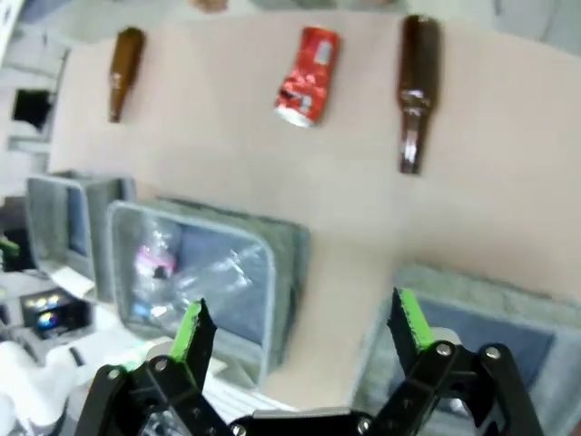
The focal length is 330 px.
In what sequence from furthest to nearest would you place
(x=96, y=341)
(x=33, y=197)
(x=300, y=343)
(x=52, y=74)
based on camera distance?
1. (x=52, y=74)
2. (x=96, y=341)
3. (x=33, y=197)
4. (x=300, y=343)

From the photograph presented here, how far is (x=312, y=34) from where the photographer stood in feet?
1.213

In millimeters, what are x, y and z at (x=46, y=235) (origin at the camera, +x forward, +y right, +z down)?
(649, -589, 28)

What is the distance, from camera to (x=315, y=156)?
0.429 metres

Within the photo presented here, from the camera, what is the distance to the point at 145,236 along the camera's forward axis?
1.706 feet

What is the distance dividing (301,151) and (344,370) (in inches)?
12.19

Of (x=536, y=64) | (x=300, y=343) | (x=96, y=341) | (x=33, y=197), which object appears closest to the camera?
(x=536, y=64)

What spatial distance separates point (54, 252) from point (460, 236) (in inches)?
32.66

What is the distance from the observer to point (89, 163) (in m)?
0.624

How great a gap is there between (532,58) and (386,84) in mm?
207

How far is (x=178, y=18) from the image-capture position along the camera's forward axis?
1.479 meters

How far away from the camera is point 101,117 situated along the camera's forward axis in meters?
0.601

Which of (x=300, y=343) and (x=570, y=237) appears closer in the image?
(x=570, y=237)

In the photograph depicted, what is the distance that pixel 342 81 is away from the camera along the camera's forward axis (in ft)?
1.330

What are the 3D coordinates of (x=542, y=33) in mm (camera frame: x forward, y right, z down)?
(901, 1032, -783)

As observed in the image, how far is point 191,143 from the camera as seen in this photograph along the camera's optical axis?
508 mm

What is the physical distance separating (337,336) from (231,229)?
0.208 metres

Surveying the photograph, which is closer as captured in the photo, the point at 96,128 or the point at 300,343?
the point at 300,343

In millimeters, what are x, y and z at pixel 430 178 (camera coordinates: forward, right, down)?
(373, 169, -55)

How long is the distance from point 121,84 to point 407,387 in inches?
25.36

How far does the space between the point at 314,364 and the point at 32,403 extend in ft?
2.010

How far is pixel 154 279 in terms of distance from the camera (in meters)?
0.493

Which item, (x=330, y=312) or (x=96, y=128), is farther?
(x=96, y=128)
